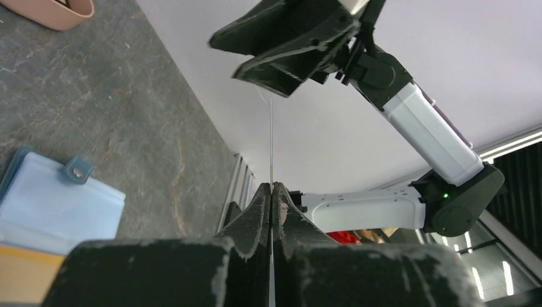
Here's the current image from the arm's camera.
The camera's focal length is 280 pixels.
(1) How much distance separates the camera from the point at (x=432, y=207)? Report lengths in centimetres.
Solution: 42.7
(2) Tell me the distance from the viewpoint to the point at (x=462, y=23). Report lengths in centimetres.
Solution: 60.6
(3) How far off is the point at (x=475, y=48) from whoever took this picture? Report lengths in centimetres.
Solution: 63.1
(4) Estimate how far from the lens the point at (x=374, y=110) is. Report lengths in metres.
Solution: 0.715
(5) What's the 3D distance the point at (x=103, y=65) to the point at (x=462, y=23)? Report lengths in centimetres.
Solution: 71.2
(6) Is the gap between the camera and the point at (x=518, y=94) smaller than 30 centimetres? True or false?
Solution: false
